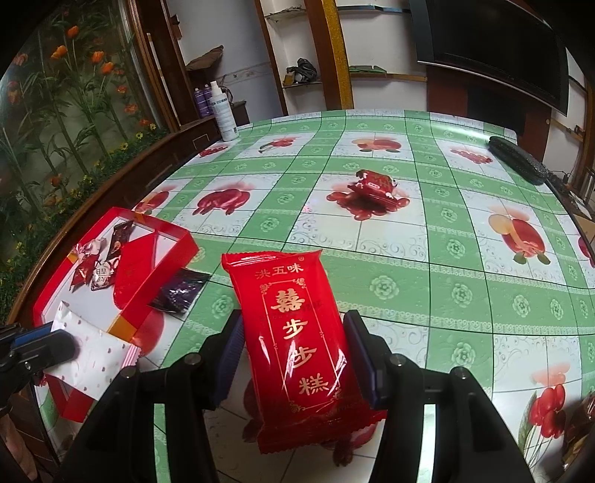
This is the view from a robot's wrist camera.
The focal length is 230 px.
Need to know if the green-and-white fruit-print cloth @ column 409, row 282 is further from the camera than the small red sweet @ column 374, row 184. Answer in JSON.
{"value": false}
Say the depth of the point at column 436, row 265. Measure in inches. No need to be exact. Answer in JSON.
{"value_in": 7}
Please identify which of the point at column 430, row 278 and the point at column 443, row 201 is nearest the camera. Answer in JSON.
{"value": "point at column 430, row 278"}
